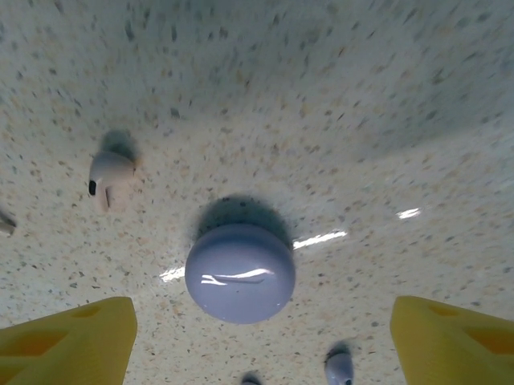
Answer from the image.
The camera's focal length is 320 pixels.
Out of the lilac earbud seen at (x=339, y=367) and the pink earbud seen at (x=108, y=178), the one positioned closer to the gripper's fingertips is the pink earbud.
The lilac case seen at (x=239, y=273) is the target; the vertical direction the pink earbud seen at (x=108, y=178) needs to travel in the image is down.
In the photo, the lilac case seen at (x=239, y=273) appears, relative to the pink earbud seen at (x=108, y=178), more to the right.
